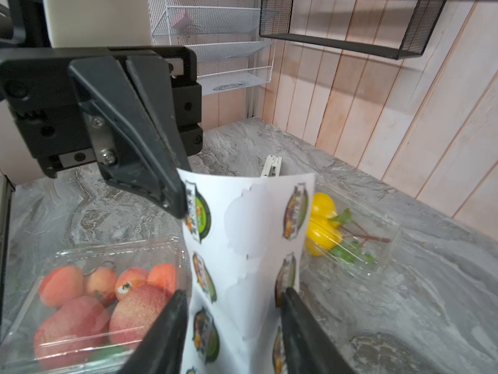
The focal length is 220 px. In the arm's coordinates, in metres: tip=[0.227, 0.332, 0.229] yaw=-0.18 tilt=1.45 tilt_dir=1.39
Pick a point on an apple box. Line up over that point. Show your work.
Apple box: at (97, 289)
Where the gripper would land: (237, 301)
Gap right in the image ≈ -0.163 m
Gap up in the image ≈ 0.098 m
Image right, in the arm's axes = (cos(yaw), sin(yaw)) = (cos(-0.18), sin(-0.18)) = (0.984, -0.179)
Image up, in the arm's axes = (-sin(yaw), cos(yaw)) = (0.179, 0.984)
Move = gap right × image right + gap up × image up = -0.163 × (0.984, -0.179) + 0.098 × (0.179, 0.984) = (-0.143, 0.126) m
Goal = tip + move = (0.227, 0.332) + (-0.143, 0.126) = (0.084, 0.458) m
Distance to move = √((-0.143)² + 0.126²) = 0.191 m
Lined up already (within 0.02 m)? 0.191 ≥ 0.02, so no
